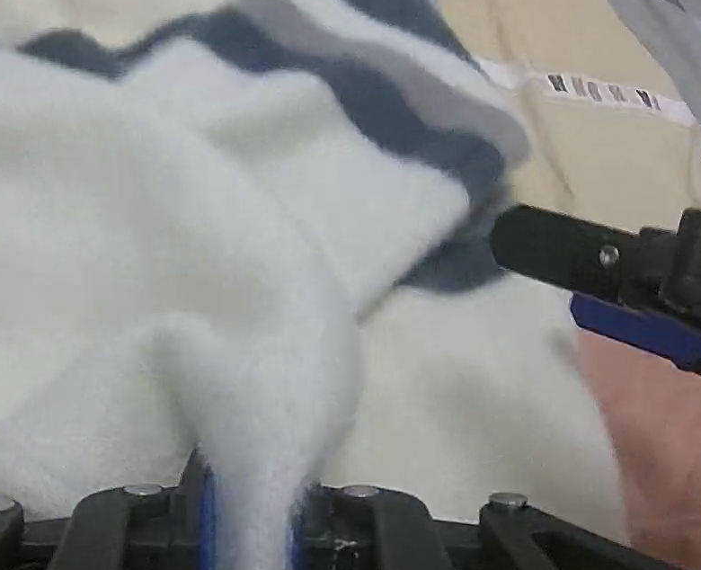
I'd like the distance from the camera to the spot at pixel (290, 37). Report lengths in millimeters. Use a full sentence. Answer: The distance between the lens and the spot at pixel (290, 37) is 320 millimeters.
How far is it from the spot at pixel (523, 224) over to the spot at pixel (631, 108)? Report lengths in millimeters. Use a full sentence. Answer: The real-world distance between the spot at pixel (523, 224) and the spot at pixel (631, 108) is approximately 362 millimeters.
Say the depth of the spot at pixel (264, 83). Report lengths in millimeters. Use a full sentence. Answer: The camera sees the spot at pixel (264, 83) at a depth of 279 millimeters.
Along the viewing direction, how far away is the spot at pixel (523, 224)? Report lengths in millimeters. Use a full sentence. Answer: The spot at pixel (523, 224) lies at roughly 197 millimeters from the camera.
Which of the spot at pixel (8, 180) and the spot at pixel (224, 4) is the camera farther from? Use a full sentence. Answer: Out of the spot at pixel (8, 180) and the spot at pixel (224, 4), the one further from the camera is the spot at pixel (224, 4).
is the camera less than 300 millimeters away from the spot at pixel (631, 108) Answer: no
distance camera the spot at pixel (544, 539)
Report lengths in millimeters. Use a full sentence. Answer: The distance between the lens and the spot at pixel (544, 539) is 92 millimeters.
